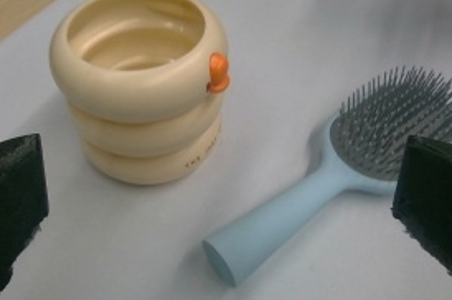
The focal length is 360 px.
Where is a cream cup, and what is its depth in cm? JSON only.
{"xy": [139, 81], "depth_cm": 17.5}
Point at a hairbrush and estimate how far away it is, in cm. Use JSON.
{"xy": [367, 149], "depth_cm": 23.3}
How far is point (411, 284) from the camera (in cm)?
20.5
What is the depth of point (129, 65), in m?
0.254
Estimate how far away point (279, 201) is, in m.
0.214
